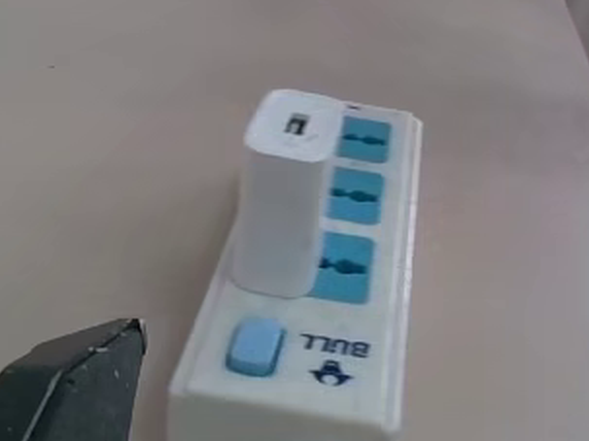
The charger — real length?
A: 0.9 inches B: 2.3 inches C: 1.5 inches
B
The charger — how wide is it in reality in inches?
0.9 inches
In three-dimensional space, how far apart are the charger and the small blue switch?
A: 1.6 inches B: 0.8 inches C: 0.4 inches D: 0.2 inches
A
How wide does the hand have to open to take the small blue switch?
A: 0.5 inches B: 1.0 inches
A
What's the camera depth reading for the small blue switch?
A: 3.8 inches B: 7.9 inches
B
